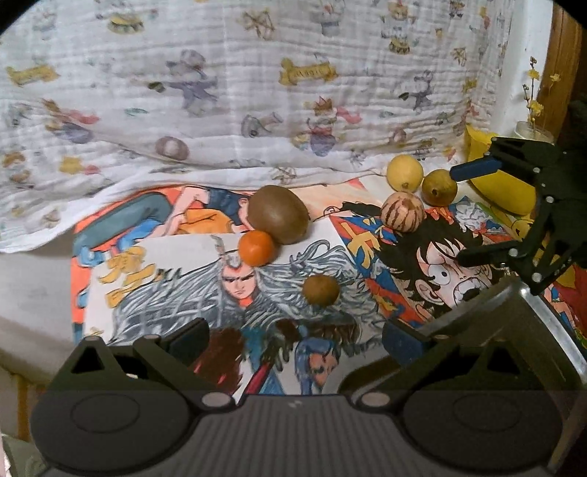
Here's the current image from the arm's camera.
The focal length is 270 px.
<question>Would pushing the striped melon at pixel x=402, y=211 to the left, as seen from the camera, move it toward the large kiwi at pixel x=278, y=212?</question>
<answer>Yes</answer>
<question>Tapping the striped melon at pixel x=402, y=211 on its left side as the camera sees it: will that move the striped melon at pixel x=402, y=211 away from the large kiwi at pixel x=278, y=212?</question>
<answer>Yes</answer>
